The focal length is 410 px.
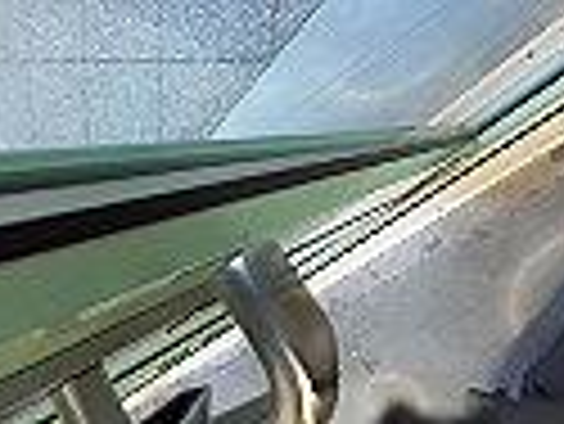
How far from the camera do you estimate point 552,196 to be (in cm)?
93.5

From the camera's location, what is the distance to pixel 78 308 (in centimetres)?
16.4

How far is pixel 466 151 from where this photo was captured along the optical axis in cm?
80.9

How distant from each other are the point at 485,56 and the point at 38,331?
0.816m

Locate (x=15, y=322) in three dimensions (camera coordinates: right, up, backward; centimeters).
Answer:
(-9.4, -3.9, -14.4)

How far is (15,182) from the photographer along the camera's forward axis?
0.484 ft

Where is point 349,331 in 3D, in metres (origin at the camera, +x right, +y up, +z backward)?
(0.221, -0.392, -1.332)

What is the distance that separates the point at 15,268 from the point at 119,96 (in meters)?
1.055

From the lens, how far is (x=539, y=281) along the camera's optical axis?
38.83 inches

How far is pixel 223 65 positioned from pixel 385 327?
2.920 feet

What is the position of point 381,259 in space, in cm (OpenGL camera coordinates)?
(29.6, -14.2, -121.7)

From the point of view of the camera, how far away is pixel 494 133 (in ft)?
2.590

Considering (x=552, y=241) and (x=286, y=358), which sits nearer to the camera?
(x=286, y=358)

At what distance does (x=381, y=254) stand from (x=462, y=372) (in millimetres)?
393

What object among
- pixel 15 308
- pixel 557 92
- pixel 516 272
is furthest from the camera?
pixel 516 272

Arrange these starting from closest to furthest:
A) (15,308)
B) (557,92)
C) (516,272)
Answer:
(15,308) → (557,92) → (516,272)

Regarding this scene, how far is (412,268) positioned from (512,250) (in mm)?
261

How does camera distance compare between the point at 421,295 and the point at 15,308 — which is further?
the point at 421,295

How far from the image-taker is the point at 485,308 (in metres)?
1.073

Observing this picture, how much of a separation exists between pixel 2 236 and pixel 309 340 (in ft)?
0.350

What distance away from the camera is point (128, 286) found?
0.598 feet

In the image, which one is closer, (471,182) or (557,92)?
(557,92)

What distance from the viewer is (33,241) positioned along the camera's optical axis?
0.444 feet
